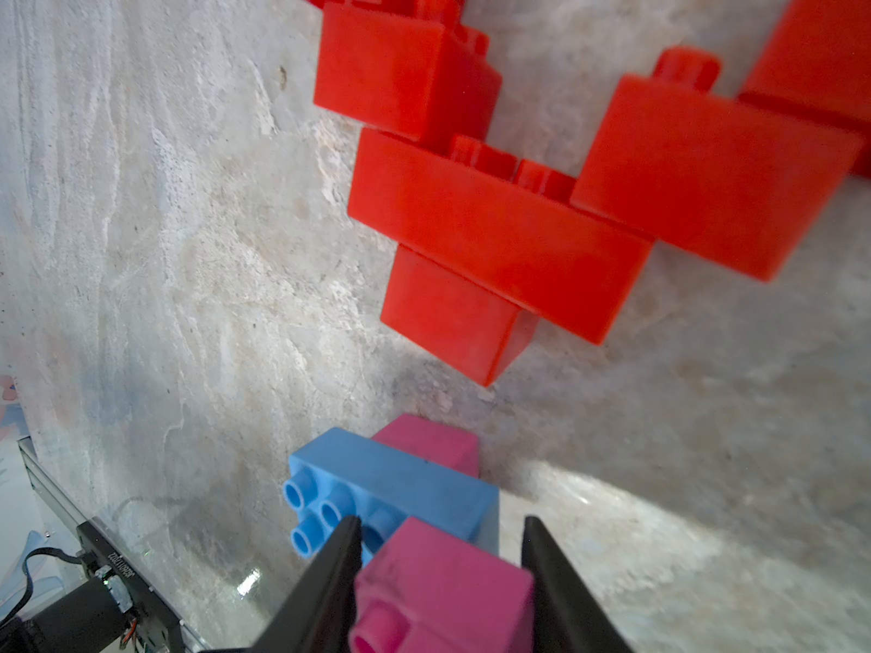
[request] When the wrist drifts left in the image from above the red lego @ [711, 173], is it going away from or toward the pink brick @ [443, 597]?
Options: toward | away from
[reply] toward
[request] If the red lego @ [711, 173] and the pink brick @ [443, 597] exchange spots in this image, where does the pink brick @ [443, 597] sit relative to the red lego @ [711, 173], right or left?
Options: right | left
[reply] right
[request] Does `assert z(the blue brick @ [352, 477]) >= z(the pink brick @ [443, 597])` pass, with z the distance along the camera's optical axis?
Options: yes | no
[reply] yes
